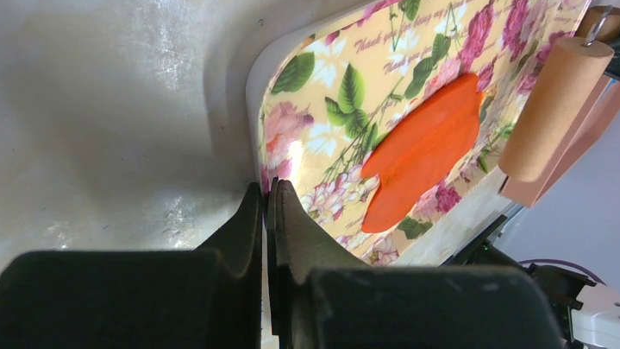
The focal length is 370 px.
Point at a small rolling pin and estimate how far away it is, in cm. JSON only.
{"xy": [579, 57], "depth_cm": 24.1}
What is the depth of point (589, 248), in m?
0.739
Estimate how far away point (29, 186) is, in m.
0.093
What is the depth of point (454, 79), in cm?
21.2
